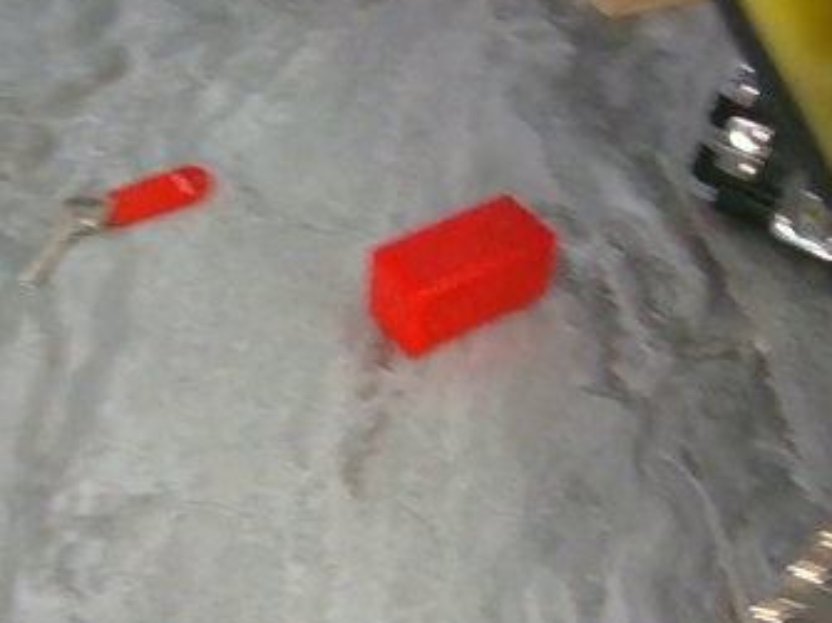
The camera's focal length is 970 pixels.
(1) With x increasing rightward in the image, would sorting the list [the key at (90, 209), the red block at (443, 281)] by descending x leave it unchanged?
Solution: No
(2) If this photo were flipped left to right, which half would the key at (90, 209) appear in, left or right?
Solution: Right
